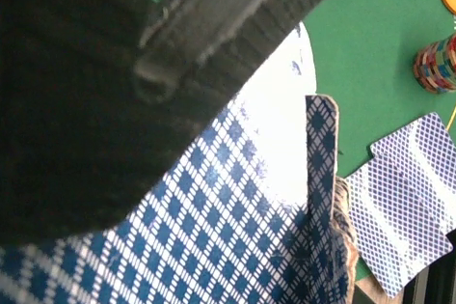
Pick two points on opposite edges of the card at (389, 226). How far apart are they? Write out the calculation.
True size ≈ 8.3 cm
Endpoints: (352, 174), (421, 270)
Apparent size = √((421 - 352)² + (270 - 174)²) = 118 px
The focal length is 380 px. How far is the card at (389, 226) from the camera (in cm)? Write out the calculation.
Distance = focal length × true size / apparent size = 380 × 8.3 / 118 = 26.7 cm
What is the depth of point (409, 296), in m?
0.275
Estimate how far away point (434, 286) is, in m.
0.277
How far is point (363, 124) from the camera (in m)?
0.282
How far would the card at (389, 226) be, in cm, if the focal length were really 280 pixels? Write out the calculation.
Distance = focal length × true size / apparent size = 280 × 8.3 / 118 = 19.7 cm
